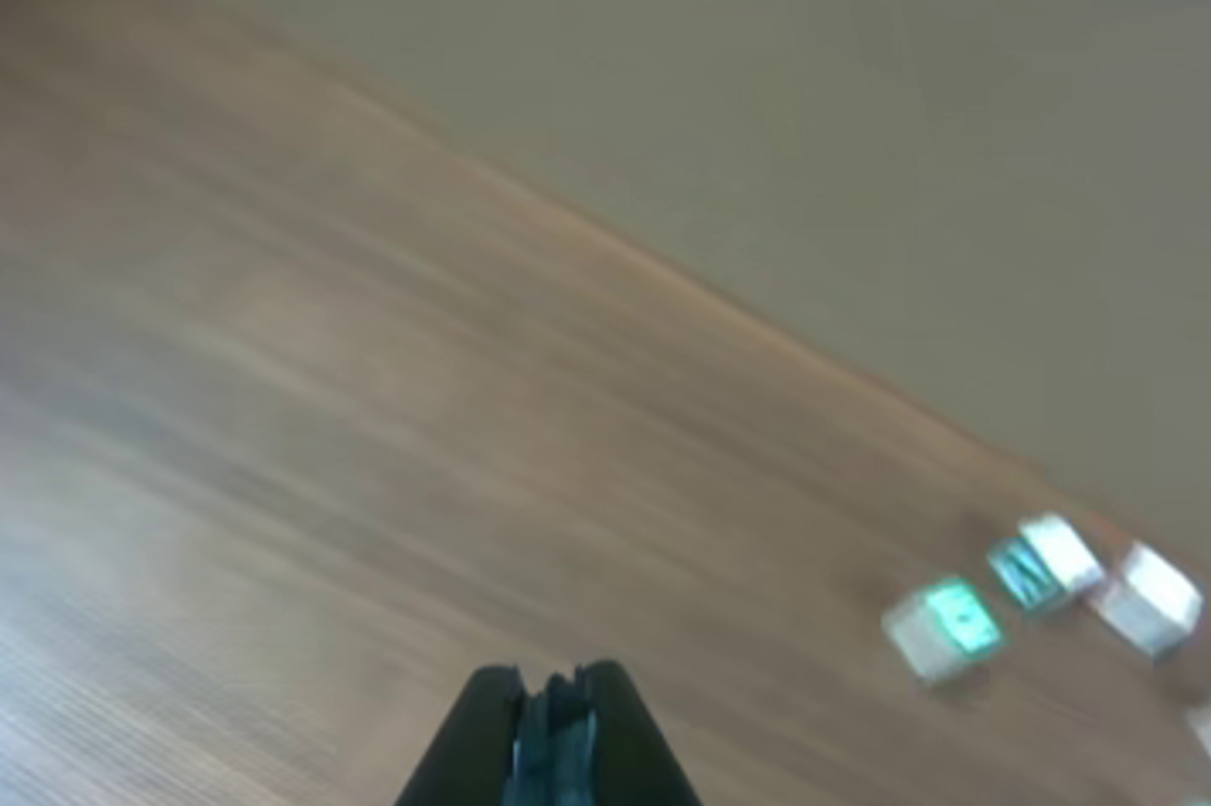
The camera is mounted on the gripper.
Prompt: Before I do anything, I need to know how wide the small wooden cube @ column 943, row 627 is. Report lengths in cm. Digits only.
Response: 4.2

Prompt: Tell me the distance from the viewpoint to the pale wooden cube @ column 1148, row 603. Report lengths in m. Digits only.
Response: 0.532

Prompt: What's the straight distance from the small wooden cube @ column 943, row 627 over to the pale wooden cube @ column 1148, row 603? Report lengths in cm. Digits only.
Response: 13.0

